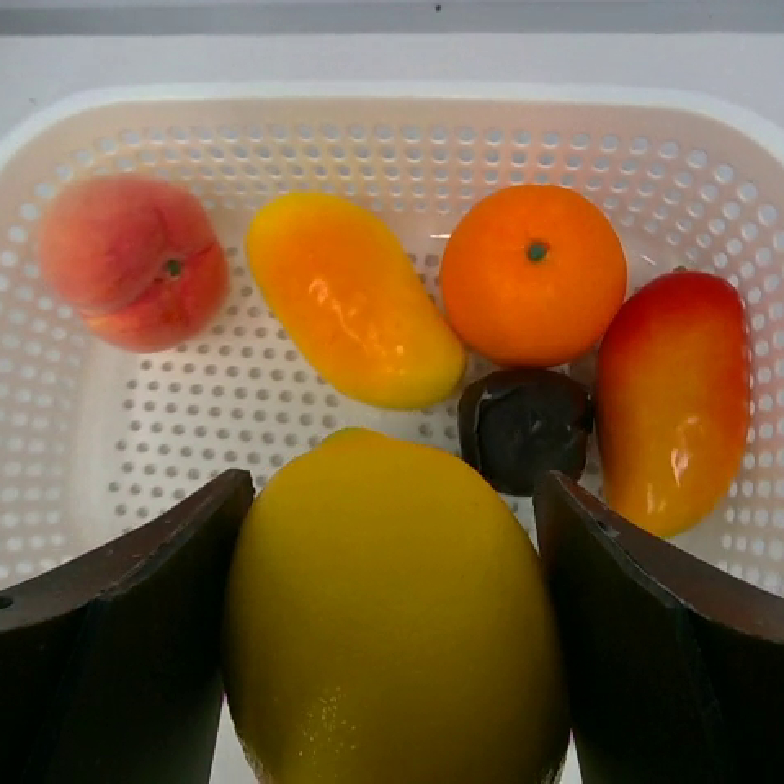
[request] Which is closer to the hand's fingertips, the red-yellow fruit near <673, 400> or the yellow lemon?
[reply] yellow lemon
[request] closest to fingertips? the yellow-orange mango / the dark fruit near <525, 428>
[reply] dark fruit
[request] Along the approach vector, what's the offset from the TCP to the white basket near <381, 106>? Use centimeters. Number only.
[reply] 17.4
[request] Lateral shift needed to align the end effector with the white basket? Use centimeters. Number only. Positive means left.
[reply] 0.8
